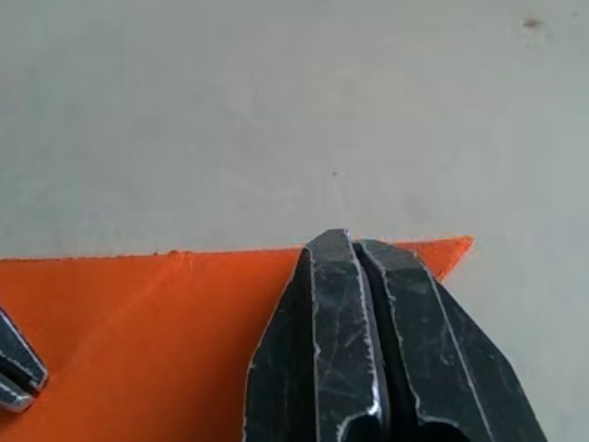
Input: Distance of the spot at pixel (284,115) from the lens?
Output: About 12.7 cm from the camera.
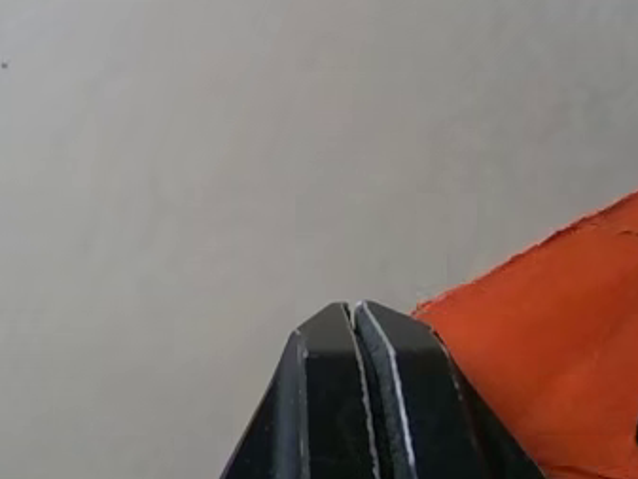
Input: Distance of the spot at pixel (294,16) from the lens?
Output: About 13.3 cm from the camera.
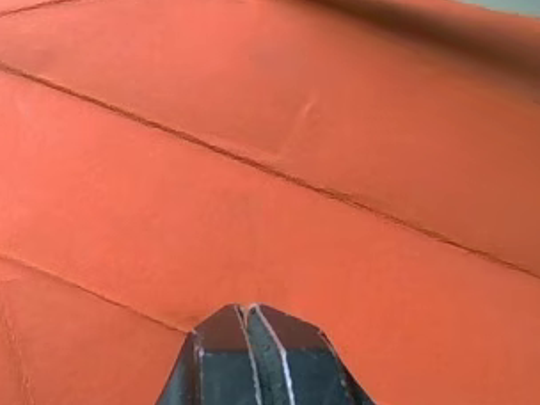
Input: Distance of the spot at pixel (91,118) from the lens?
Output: About 12.6 cm from the camera.
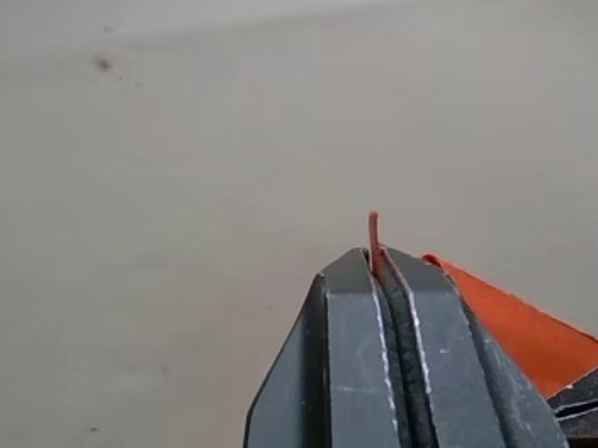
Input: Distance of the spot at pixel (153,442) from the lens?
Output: About 10.6 cm from the camera.
